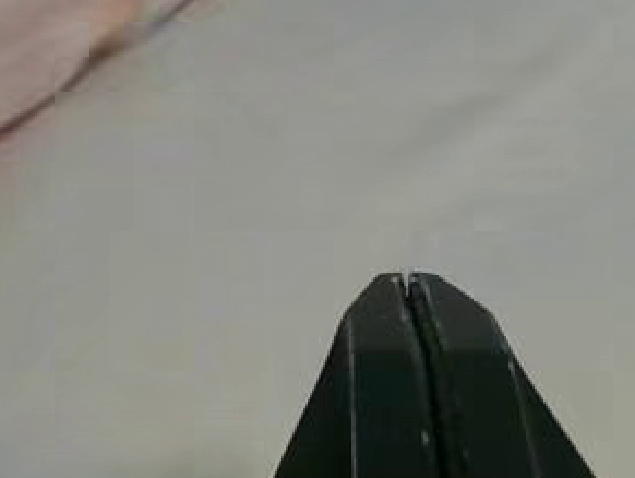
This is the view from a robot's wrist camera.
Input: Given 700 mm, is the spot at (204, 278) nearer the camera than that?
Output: Yes
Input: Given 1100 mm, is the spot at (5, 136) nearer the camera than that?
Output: Yes
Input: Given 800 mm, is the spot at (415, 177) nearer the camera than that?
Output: Yes
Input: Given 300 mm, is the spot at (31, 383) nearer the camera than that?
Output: No
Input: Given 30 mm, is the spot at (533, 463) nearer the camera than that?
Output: No
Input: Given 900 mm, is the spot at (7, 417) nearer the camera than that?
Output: Yes
